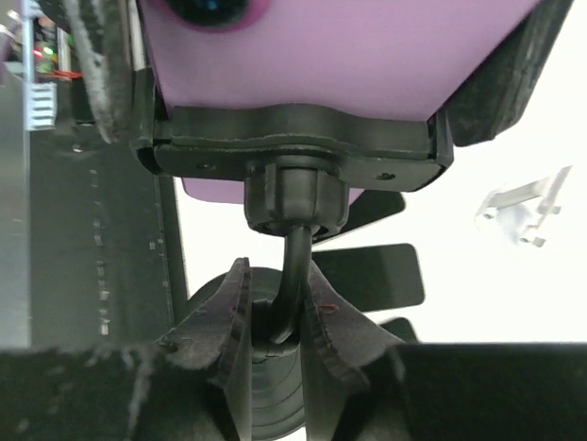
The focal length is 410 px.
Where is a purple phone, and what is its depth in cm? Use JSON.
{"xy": [370, 53], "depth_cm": 9.2}
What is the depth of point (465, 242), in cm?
49.0
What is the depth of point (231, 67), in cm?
9.6
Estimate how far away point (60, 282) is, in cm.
39.4
